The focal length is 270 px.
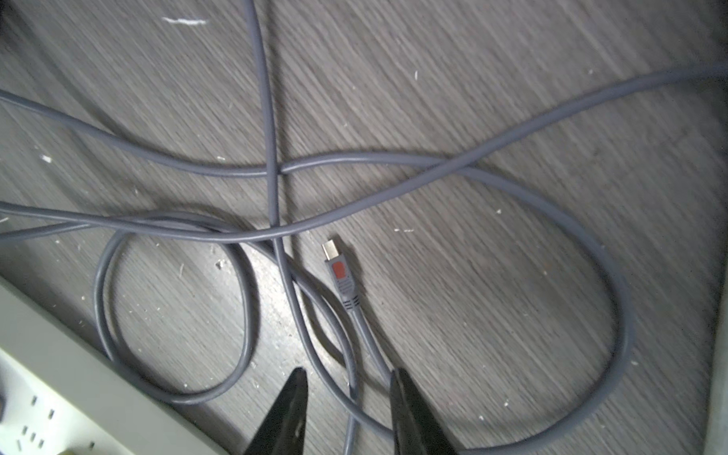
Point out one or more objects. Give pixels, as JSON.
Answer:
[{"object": "loose grey cable plug", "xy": [341, 271]}]

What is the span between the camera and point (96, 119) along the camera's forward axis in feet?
0.460

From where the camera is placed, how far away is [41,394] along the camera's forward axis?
14.3cm

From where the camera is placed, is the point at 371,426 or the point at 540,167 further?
the point at 371,426

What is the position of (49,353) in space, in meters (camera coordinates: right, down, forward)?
(-0.192, 0.072, 0.155)

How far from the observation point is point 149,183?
0.466ft

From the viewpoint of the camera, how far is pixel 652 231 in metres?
0.114

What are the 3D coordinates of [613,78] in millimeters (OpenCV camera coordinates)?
(95, -53, 107)

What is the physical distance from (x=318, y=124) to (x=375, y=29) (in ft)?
0.144

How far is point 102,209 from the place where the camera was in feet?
0.490

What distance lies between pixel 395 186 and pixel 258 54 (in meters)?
0.079

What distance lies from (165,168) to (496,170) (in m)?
0.165

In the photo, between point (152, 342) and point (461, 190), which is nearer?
point (461, 190)

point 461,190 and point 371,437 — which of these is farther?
point 371,437

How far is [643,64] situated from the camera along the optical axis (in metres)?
0.105

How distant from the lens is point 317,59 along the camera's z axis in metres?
0.119

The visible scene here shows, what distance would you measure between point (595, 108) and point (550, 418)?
13.4 cm

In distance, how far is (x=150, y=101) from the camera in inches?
5.25
